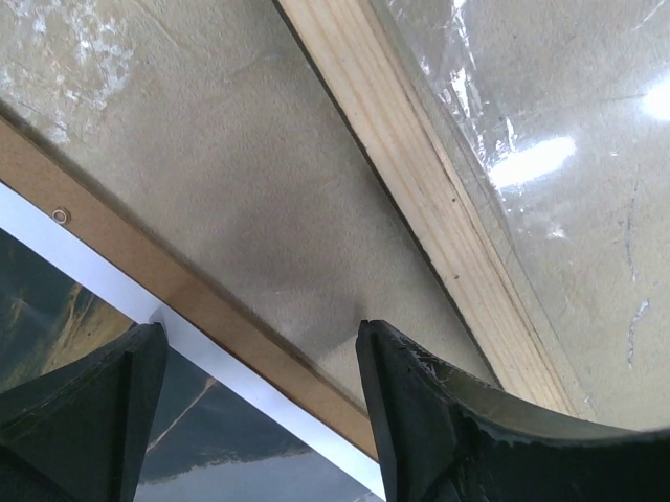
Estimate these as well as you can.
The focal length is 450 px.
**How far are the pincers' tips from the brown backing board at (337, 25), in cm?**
roughly 9.2 cm

